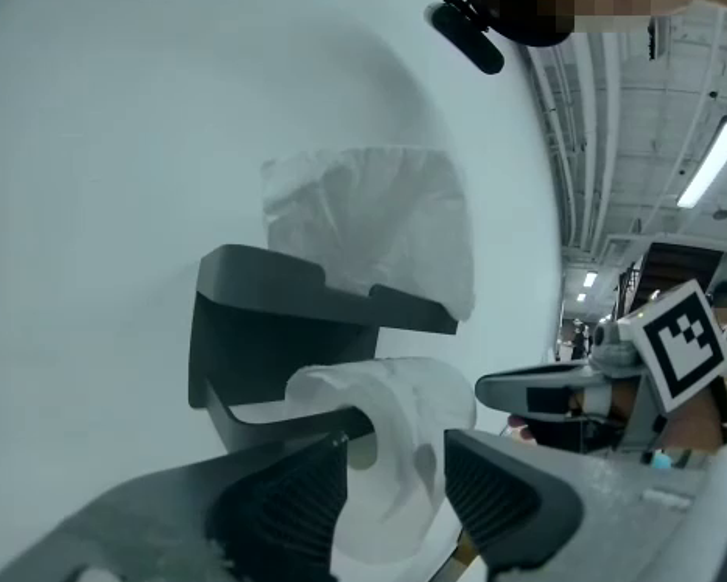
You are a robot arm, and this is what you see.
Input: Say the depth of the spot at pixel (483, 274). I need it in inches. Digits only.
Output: 18
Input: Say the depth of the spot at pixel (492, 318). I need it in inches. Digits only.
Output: 21
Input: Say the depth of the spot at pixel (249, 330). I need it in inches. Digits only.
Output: 6
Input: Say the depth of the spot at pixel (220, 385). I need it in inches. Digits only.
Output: 6
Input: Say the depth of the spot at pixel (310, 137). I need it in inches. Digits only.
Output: 7
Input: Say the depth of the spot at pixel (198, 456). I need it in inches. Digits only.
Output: 5
